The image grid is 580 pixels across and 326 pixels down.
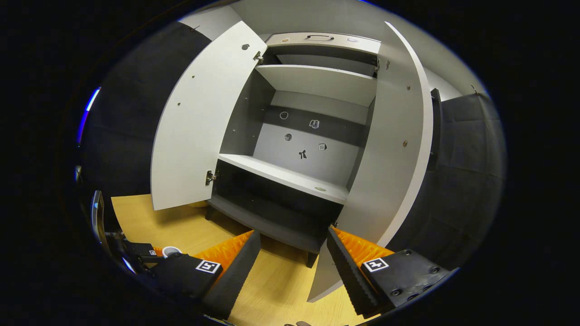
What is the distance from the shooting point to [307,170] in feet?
2.236

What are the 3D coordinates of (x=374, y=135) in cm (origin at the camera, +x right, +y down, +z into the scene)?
(20.4, -8.7, 30.2)

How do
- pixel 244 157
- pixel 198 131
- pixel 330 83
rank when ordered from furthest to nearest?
pixel 244 157 → pixel 330 83 → pixel 198 131

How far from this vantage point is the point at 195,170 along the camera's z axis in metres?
0.415

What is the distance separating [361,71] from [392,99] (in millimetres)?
490

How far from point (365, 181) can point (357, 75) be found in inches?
16.01

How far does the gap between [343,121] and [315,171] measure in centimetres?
30.5

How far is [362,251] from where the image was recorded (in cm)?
8.4

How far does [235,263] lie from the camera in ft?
0.249

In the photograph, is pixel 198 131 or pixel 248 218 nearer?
pixel 198 131

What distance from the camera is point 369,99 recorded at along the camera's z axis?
493 millimetres

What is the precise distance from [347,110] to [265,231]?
0.697 meters

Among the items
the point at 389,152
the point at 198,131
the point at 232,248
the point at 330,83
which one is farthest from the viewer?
the point at 330,83

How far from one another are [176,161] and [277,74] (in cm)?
55.7

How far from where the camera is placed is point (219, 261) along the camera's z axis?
7.6 cm

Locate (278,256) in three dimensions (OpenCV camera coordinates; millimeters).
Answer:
(-52, 429, 491)

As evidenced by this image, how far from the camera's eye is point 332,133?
63.6 cm

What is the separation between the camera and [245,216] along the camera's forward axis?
0.531 m

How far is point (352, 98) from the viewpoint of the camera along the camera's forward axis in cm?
55.2

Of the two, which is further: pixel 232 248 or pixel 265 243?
pixel 265 243

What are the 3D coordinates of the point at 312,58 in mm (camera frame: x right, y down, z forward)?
(104, -595, 503)

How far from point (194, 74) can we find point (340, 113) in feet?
2.057

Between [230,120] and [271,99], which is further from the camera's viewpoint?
[271,99]
